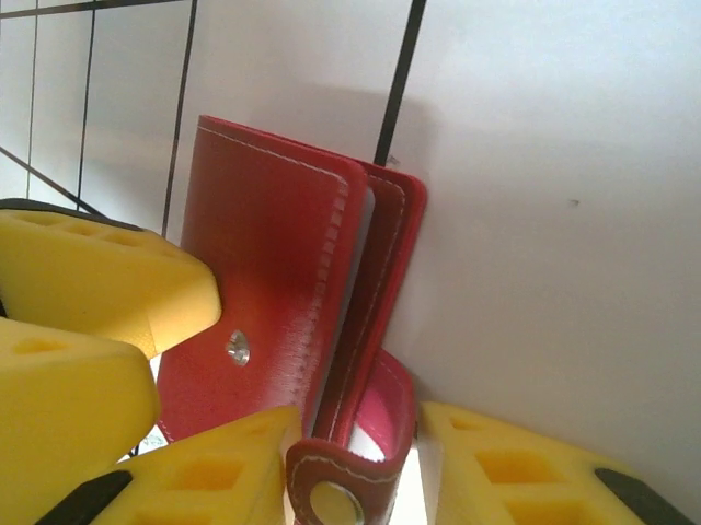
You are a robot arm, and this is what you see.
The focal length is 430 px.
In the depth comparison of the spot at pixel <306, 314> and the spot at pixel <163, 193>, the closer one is the spot at pixel <306, 314>.
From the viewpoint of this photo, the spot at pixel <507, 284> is 0.084 meters away.
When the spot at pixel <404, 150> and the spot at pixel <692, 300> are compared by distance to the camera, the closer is the spot at pixel <692, 300>.
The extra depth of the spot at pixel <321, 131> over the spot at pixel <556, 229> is 0.037 meters.
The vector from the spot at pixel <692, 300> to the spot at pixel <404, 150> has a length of 0.061 meters.
